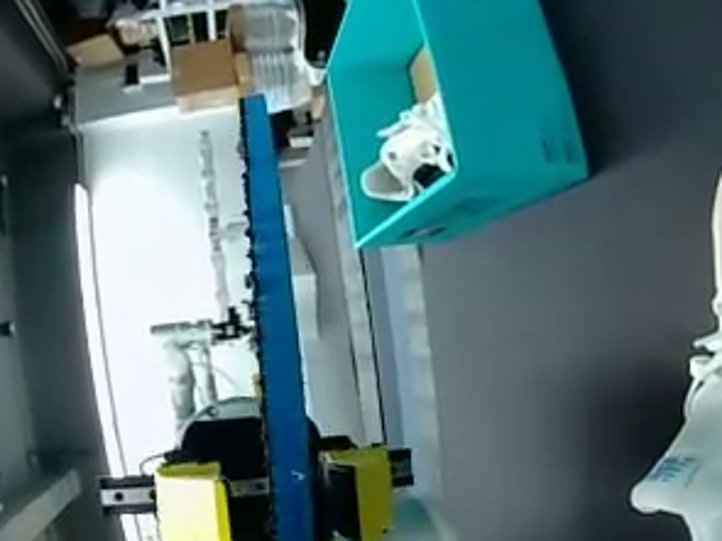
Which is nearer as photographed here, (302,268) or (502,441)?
(502,441)

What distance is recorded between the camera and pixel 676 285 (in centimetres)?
34.3

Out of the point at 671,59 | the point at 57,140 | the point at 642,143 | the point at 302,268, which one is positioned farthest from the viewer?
the point at 57,140

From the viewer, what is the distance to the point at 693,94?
298 millimetres

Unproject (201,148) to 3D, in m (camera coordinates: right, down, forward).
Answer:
(-1.342, -1.096, 4.236)

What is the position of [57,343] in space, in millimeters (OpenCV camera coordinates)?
(-2912, 624, 4302)

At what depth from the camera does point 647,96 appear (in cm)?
34.6

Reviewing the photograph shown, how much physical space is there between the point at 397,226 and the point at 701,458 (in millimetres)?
459

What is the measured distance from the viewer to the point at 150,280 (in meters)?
4.54

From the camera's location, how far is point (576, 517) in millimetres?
474

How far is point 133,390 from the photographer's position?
443.5 centimetres

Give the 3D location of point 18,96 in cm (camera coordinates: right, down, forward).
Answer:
(-321.6, -185.9, 401.0)

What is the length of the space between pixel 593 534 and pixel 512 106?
0.42m

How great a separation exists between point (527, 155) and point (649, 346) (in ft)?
0.61

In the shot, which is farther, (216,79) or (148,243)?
(148,243)

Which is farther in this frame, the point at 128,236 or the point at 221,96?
the point at 128,236

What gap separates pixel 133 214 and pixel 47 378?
1.82 m

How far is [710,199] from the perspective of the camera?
0.30m

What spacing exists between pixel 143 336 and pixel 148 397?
1.936 ft

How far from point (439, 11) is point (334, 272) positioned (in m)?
1.28

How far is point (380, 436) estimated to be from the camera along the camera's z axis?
1.30 m

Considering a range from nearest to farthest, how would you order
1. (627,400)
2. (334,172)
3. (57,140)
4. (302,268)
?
(627,400) < (334,172) < (302,268) < (57,140)

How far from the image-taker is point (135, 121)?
4649mm
